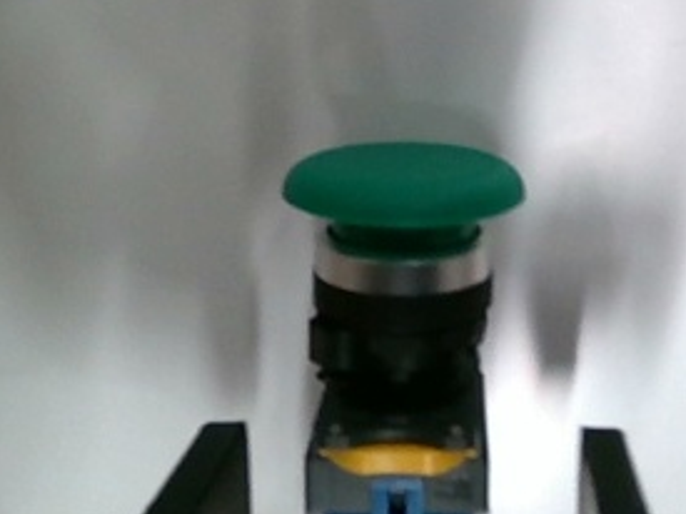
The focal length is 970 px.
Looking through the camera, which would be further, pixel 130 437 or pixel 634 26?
pixel 130 437

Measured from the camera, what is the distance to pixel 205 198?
0.591ft

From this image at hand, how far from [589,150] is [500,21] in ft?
0.10

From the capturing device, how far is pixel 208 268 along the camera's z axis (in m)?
0.18

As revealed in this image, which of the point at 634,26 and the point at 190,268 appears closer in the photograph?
the point at 634,26

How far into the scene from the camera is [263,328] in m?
0.19

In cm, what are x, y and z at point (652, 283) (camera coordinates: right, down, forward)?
(5.9, 0.5, 17.9)

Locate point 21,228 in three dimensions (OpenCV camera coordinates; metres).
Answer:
(-0.057, -0.006, 0.184)

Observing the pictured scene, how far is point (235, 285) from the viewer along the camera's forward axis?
185mm

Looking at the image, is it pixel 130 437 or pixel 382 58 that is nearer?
pixel 382 58

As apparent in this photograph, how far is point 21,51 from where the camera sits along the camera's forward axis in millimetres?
174

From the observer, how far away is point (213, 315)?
187 mm

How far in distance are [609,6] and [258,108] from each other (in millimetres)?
65

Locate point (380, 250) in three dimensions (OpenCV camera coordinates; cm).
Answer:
(0.6, -0.1, 15.3)

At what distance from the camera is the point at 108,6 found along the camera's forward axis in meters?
0.17

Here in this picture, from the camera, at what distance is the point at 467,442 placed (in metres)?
0.15

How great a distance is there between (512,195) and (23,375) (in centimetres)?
9.9

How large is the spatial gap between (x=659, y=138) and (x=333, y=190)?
0.06 metres

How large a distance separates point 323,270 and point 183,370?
47mm

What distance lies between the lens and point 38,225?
0.604ft
